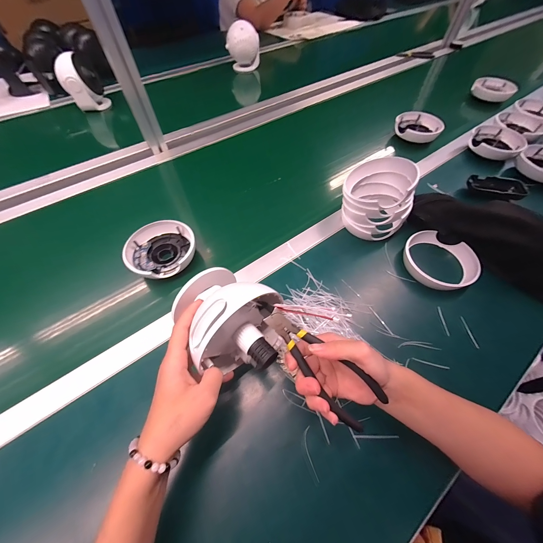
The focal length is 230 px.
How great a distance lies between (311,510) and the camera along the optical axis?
254mm

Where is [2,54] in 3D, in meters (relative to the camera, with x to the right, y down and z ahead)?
(-0.901, -0.727, 0.782)

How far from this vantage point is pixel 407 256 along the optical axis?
0.406 m

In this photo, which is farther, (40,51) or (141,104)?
(40,51)

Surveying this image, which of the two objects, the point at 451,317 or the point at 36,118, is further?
the point at 36,118

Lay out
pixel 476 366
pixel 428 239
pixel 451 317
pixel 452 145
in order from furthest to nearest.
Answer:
pixel 452 145 → pixel 428 239 → pixel 451 317 → pixel 476 366

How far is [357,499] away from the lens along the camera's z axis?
0.259m

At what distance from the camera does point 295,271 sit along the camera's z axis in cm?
42.1

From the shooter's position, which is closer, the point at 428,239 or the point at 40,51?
the point at 428,239

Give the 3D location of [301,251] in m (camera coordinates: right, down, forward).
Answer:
(0.056, -0.037, 0.437)

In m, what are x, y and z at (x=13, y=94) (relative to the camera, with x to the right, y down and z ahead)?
(-0.939, -0.643, 0.850)

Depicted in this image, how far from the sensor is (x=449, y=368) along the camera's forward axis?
330mm

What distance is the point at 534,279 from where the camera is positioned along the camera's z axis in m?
0.382

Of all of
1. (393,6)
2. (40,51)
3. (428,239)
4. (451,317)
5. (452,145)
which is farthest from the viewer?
(393,6)

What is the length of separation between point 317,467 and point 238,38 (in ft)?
4.173

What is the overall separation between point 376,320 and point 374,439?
15.9 centimetres

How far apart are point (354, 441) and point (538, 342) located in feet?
1.105

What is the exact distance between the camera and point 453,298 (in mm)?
385

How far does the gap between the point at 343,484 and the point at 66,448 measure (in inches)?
12.98

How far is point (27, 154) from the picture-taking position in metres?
0.986

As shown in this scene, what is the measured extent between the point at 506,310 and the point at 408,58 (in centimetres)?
122.8

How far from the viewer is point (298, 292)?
39.5 centimetres

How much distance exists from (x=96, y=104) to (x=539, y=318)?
4.110ft
